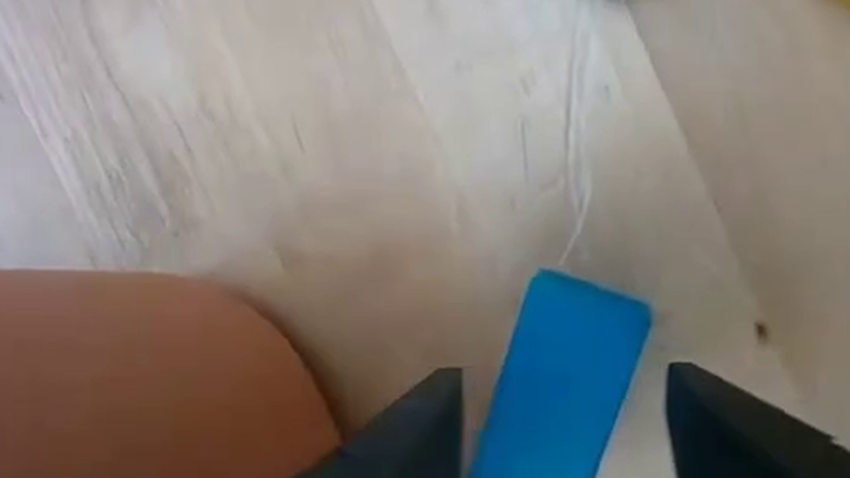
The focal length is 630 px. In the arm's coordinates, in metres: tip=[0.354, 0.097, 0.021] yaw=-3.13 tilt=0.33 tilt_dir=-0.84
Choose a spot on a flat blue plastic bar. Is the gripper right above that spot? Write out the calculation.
Flat blue plastic bar: at (554, 442)
Spot straight below the gripper: (577, 384)
Gap right in the image: about -0.004 m
Gap up in the image: about -0.013 m
Image right, in the arm's axes = (cos(yaw), sin(yaw)) = (cos(-3.13), sin(-3.13)) = (-1.000, -0.012)
Image up, in the arm's axes = (-sin(yaw), cos(yaw)) = (0.012, -1.000)
Move = gap right * image right + gap up * image up = -0.004 * (-1.000, -0.012) + (-0.013) * (0.012, -1.000) = (0.004, 0.013) m
Target = tip + move = (0.354, 0.097) + (0.004, 0.013) = (0.358, 0.110) m
Length of the move = sqrt(0.004^2 + 0.013^2) = 0.014 m
Lined up (within 0.02 m)? 0.014 < 0.02, so yes
